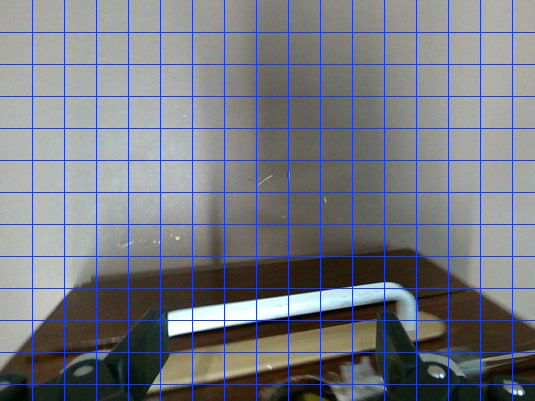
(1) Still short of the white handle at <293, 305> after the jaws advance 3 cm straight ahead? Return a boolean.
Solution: True
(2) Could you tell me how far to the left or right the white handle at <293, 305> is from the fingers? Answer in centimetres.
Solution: right: 0.9
